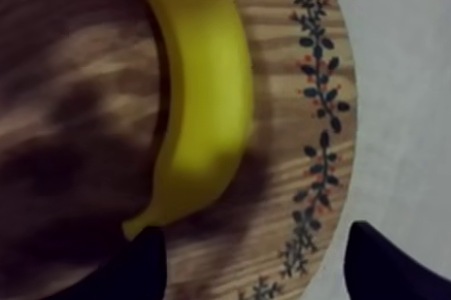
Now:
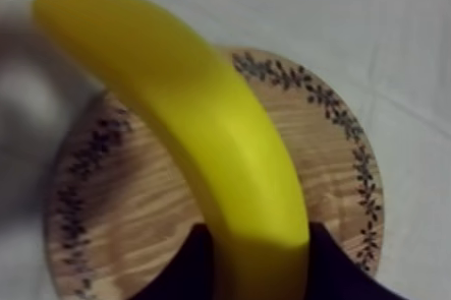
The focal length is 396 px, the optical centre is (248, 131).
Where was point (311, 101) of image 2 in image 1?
out of view
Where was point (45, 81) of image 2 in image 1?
out of view
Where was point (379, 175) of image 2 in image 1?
[347, 43]
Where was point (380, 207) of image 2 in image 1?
[347, 107]
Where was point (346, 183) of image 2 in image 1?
[277, 49]
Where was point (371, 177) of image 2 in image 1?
[329, 44]
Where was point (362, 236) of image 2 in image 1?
[309, 160]
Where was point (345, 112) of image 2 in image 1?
out of view
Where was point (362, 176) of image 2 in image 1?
[312, 39]
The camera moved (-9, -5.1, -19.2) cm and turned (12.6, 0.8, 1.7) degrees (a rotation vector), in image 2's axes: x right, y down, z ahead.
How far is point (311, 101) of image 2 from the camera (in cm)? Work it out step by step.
Match in image 1: out of view, so can't triangulate
Estimated depth: about 38.3 cm
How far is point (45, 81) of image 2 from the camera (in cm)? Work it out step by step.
Match in image 1: out of view, so can't triangulate
Estimated depth: about 29.4 cm
